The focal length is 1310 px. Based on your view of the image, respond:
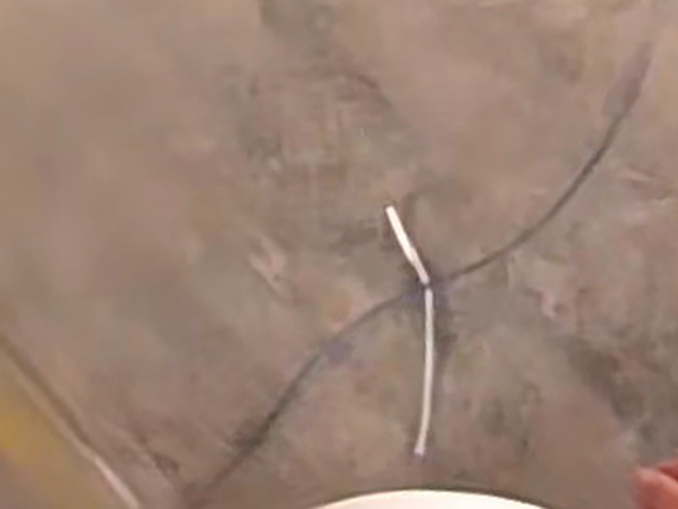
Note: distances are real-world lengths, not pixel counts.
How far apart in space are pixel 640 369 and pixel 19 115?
840 mm

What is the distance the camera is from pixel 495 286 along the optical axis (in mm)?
1628

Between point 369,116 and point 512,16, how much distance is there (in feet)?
0.770

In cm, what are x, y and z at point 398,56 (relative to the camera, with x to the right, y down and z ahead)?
(7.9, -25.4, 170.7)

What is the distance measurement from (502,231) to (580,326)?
0.509 ft

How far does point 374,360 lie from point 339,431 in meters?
0.098

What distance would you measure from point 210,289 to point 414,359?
0.266 meters

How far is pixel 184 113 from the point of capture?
166.2 cm

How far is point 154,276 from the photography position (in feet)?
5.275

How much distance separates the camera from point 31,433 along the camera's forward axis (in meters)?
1.619

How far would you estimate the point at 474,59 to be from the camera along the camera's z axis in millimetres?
1705

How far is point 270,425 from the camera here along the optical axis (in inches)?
62.32

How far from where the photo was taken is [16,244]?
1.670 m

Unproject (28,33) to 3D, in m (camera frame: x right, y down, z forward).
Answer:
(-0.388, -0.275, 1.694)

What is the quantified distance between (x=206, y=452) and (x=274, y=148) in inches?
15.41

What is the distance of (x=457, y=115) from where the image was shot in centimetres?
168.6

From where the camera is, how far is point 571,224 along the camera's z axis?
164.2 cm

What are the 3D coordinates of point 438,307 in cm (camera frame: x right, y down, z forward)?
(12.5, 6.6, 162.8)
